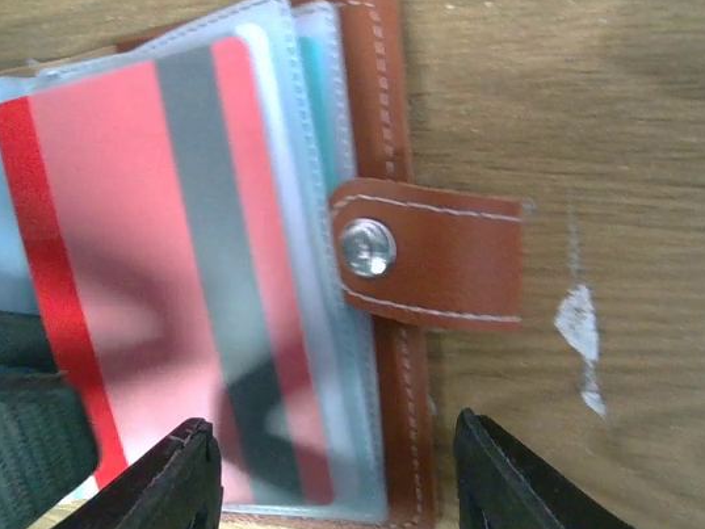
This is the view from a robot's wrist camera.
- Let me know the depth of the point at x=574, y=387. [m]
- About 0.091 m
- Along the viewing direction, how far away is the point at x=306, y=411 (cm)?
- About 9.2 cm
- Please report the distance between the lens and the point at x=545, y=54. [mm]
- About 87 mm
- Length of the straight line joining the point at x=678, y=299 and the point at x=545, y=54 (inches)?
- About 1.8 in
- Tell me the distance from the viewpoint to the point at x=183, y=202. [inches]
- About 3.6 in
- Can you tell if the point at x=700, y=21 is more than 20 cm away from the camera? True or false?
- False
